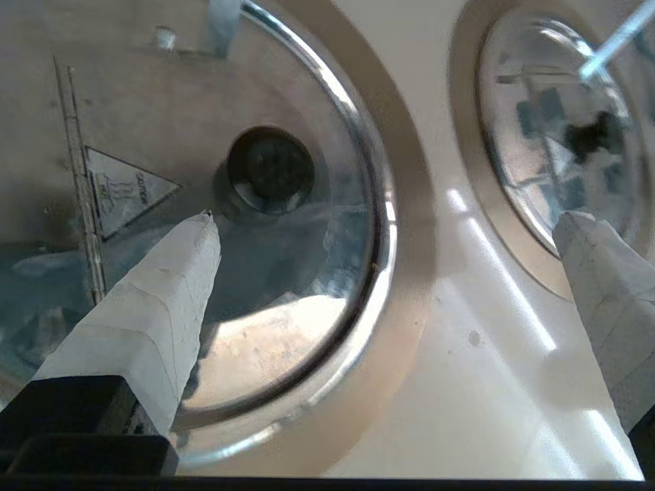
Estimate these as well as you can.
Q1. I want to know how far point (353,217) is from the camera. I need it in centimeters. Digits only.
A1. 26.4

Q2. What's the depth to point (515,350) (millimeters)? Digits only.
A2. 319

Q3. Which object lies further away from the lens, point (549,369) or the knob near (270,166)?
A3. point (549,369)

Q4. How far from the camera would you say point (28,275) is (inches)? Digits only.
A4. 7.2

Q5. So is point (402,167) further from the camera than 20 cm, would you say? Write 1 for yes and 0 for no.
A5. 1

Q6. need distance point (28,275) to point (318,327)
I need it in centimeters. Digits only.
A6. 13.2

